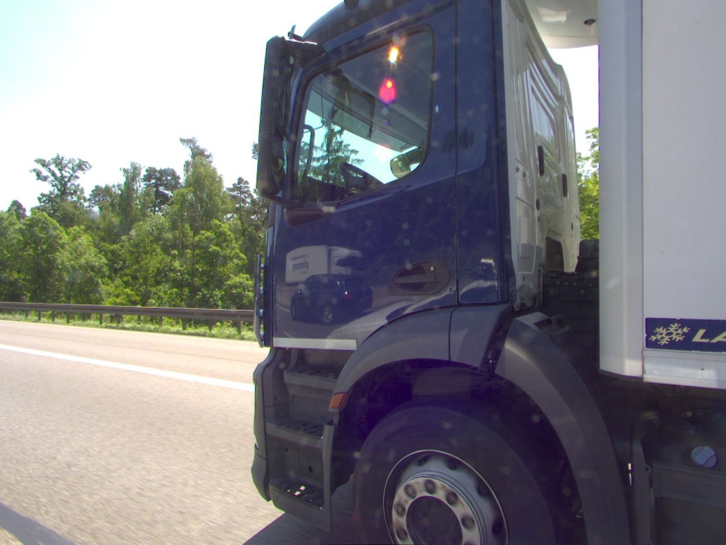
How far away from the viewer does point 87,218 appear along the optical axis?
54222 millimetres

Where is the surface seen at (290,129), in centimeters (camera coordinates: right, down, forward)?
(-30, -58, 191)

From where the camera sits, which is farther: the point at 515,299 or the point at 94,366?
the point at 94,366

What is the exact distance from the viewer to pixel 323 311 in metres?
2.30

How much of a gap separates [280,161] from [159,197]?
224 ft

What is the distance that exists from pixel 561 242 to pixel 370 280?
3.04 ft

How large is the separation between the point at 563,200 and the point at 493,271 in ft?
2.13

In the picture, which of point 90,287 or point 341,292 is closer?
point 341,292

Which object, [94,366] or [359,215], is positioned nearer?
[359,215]

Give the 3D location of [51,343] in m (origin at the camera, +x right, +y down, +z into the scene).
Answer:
(-8.03, 1.77, 11.63)

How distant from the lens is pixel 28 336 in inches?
527

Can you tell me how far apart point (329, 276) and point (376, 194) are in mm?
468

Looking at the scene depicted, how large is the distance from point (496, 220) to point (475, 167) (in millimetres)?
232

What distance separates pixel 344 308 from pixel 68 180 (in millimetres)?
77243

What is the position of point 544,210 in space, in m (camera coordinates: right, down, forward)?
(0.75, -0.24, 1.83)

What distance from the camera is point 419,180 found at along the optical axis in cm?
221

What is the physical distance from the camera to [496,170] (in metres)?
1.82

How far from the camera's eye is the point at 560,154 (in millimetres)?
2191

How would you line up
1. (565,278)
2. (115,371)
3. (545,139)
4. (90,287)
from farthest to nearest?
(90,287), (115,371), (565,278), (545,139)

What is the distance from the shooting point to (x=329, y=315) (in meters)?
2.31

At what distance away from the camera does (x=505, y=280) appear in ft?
5.82

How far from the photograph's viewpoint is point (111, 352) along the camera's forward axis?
32.9 feet

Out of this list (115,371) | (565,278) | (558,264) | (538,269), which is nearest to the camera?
(538,269)
